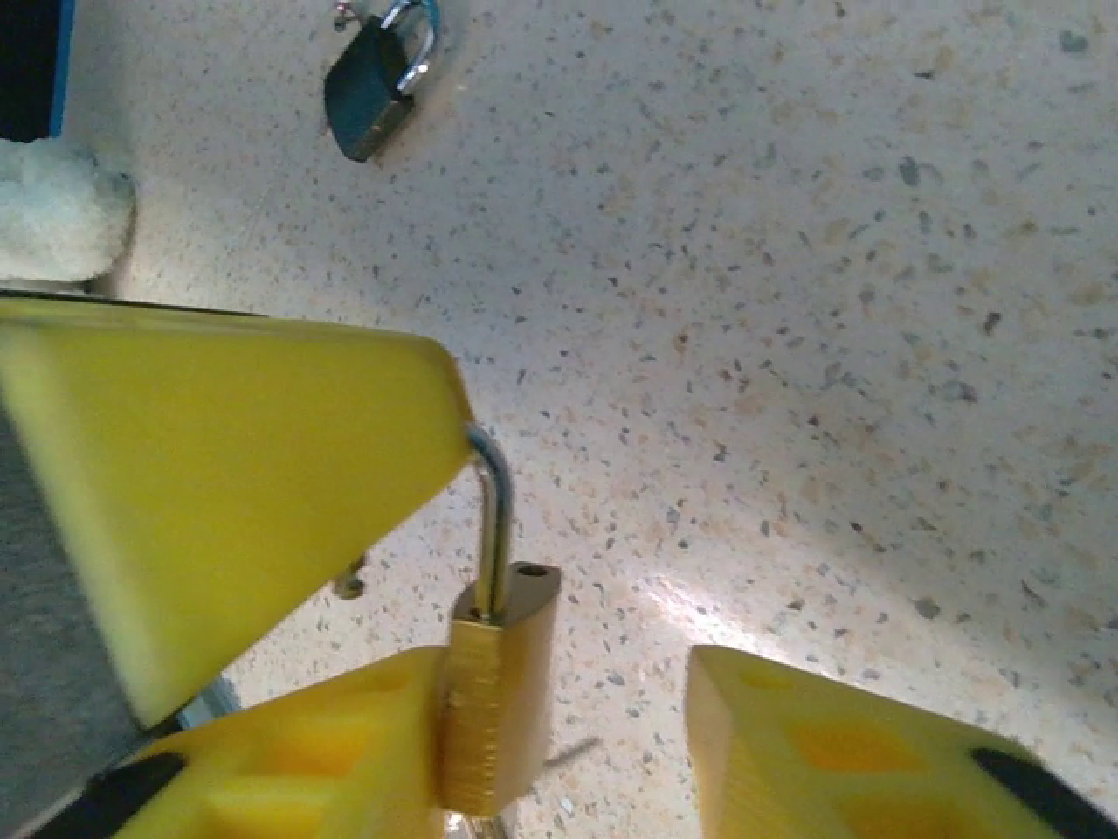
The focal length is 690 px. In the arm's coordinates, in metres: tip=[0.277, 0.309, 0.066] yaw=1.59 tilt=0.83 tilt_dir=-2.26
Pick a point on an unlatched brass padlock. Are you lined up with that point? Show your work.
Unlatched brass padlock: at (495, 734)
Spot straight below the gripper: (571, 680)
Error right in the image ≈ 0.000 m
Error up in the image ≈ -0.003 m
Image right, in the arm's axes = (cos(yaw), sin(yaw)) = (cos(1.59), sin(1.59)) = (-0.019, 1.000)
Image up, in the arm's axes = (-sin(yaw), cos(yaw)) = (-1.000, -0.019)
Move = error right · image right + error up · image up = 0.000 · (-0.019, 1.000) + (-0.003) · (-1.000, -0.019) = (0.003, 0.000) m
New position = tip + move = (0.277, 0.309) + (0.003, 0.000) = (0.280, 0.309) m
Distance to move = √(0.003² + 0.000²) = 0.003 m
Lined up (within 0.02 m)? 0.003 < 0.02, so yes
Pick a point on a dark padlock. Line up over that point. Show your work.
Dark padlock: at (374, 77)
Spot straight below the gripper: (571, 680)
Error right in the image ≈ -0.105 m
Error up in the image ≈ 0.140 m
Image right, in the arm's axes = (cos(yaw), sin(yaw)) = (cos(1.59), sin(1.59)) = (-0.019, 1.000)
Image up, in the arm's axes = (-sin(yaw), cos(yaw)) = (-1.000, -0.019)
Move = error right · image right + error up · image up = -0.105 · (-0.019, 1.000) + 0.140 · (-1.000, -0.019) = (-0.138, -0.108) m
New position = tip + move = (0.277, 0.309) + (-0.138, -0.108) = (0.139, 0.201) m
Distance to move = √((-0.138)² + (-0.108)²) = 0.175 m
Already lined up (within 0.02 m)? 0.175 ≥ 0.02, so no
